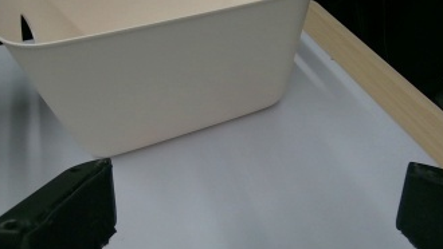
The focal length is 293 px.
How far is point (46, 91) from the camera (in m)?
0.22
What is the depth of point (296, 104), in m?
0.37
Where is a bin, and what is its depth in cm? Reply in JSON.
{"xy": [149, 61], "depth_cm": 22.8}
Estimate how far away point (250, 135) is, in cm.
33.5
